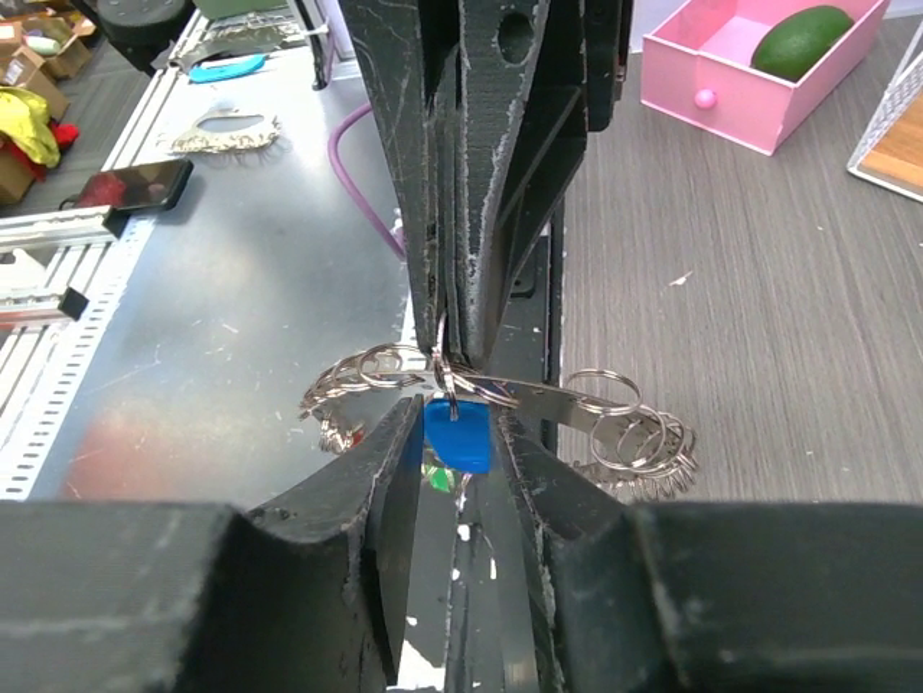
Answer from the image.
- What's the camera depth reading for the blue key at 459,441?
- Depth: 15.7 cm.
